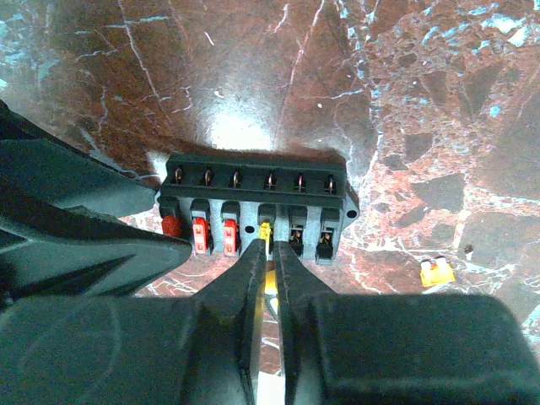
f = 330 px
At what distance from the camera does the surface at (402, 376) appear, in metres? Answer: 0.029 m.
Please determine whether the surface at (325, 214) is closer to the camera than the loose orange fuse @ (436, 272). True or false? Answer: True.
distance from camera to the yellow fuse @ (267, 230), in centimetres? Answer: 15.7 cm.
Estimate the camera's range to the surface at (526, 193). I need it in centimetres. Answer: 17.0 cm.
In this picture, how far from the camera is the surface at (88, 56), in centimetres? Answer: 15.0 cm.
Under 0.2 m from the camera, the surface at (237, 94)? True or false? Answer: True.
